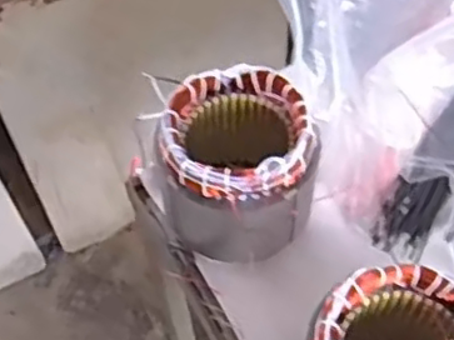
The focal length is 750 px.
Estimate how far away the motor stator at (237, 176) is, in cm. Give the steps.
Endpoints: (240, 65), (240, 264)
Real size ≈ 19.7 cm
Size in pixels = 264 - 65 = 199 px
Distance = focal length · real size / size in pixels = 750 · 19.7 / 199 = 74.2 cm
